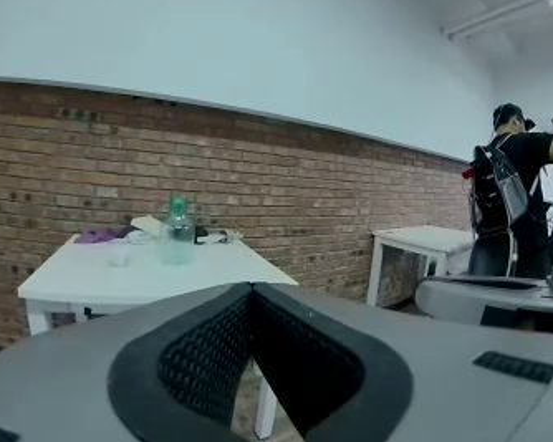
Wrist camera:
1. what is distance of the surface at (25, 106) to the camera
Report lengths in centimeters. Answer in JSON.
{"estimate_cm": 74.3}
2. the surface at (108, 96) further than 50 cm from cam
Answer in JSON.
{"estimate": true}
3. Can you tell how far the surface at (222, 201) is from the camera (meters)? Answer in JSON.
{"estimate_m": 1.306}
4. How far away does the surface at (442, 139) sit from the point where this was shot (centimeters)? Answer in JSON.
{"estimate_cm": 206.8}
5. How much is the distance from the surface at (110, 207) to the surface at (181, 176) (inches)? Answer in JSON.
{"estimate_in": 15.0}
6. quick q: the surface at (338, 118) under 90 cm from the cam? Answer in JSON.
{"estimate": false}
